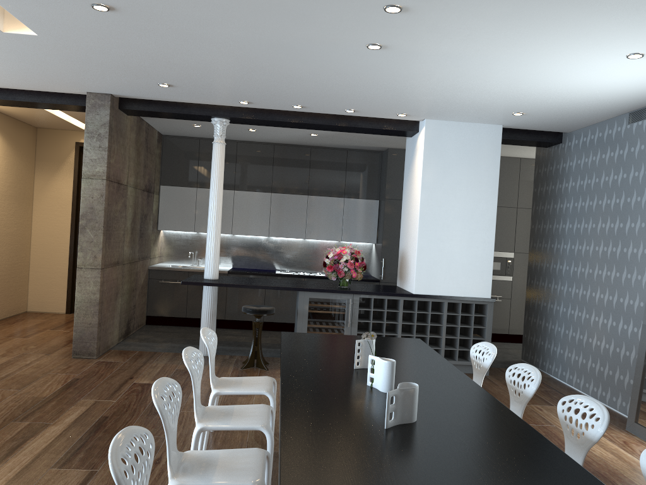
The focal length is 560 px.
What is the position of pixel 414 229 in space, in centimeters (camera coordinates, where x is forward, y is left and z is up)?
(678, -111, 16)

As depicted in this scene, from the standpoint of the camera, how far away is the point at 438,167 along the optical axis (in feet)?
21.6

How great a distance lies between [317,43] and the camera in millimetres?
4177

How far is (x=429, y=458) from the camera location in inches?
86.4

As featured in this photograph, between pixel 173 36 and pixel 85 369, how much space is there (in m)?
3.60

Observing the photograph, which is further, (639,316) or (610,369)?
(610,369)

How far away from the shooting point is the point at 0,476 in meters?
3.38

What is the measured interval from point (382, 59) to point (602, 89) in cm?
202

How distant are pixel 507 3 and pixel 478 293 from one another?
13.1 feet

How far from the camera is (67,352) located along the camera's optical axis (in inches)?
258

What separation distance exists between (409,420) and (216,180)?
189 inches

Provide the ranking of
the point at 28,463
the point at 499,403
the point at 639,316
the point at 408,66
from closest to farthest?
1. the point at 499,403
2. the point at 28,463
3. the point at 408,66
4. the point at 639,316

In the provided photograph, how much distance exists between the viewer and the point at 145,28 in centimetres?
408

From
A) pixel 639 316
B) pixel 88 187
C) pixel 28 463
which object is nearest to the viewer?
pixel 28 463

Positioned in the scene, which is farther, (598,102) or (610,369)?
(610,369)

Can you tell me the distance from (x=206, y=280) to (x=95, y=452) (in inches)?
118

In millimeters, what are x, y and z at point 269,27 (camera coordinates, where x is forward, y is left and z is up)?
(3912, 373, 1502)

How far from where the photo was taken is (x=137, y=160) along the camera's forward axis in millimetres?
7580

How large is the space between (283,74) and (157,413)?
3146 millimetres

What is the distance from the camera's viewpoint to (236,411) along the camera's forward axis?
3.50m

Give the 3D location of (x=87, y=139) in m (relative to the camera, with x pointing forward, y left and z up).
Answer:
(6.28, 2.65, 1.15)

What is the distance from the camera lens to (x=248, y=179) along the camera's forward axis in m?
9.08
